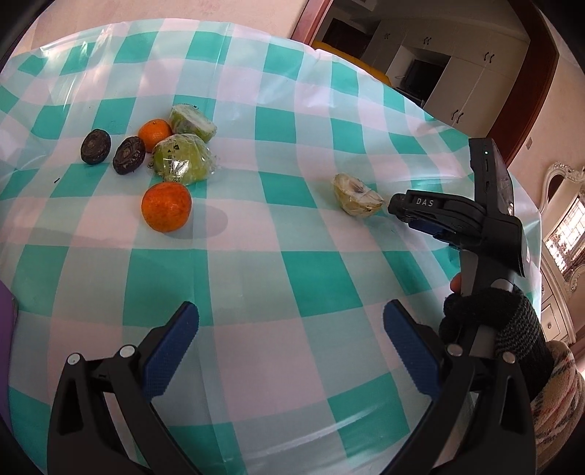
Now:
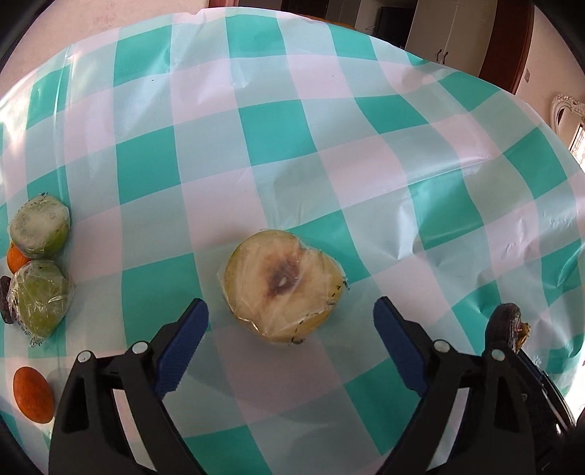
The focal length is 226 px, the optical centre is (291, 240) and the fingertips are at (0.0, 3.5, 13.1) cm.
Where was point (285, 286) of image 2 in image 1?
[360, 191]
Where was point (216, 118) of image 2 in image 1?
[318, 118]
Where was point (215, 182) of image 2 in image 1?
[314, 151]
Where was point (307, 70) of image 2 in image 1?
[366, 109]
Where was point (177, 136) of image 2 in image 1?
[296, 119]
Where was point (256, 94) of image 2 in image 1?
[340, 114]
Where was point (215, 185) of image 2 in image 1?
[314, 152]
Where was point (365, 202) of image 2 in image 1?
[388, 182]
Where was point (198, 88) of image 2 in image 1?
[310, 98]
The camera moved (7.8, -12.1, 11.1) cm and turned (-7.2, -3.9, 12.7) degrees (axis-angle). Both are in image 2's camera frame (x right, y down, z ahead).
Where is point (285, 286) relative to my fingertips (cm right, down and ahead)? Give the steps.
In image 1: (360, 191)
Lens distortion: small
Without the rotation = (360, 191) rotated by (7.2, 3.9, -12.7) degrees = (364, 142)
Disparity in y = 142 - 286 = -144 px
Pixels from centre = 142 - 240 = -98 px
Depth = (focal length × move down - pixels from centre × move ahead) / disparity = (226 × (-12.1) - (-98) × 11.1) / (-144) = (-2734.6 - (-1087.8)) / (-144) = -1646.8 / (-144) = 11.4 cm
Right of the camera = (x - centre x) × depth / focal length = (285 - 291) × 11.4 / 226 = -0.3 cm
Down from the camera = (y - centre y) × depth / focal length = (286 - 240) × 11.4 / 226 = 2.3 cm
From the fingertips = (right, down, depth) - fingertips = (-0.3, 2.3, 11.4) - (0.0, 3.5, 13.1) = (-0.3, -1.2, -1.7) cm
If I closed now, would that point be between the fingertips? maybe
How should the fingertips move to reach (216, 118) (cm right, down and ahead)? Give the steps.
In image 1: (318, 118)
Lens distortion: too large to triangulate
Depth by eye ≈ 16.1 cm
Right of the camera ≈ -6.3 cm
Down from the camera ≈ -10.2 cm
From the fingertips = (right, down, depth) - fingertips = (-6.3, -10.2, 16.1) - (0.0, 3.5, 13.1) = (-6.3, -13.7, 3.0) cm
If I closed now, would that point be between the fingertips? no
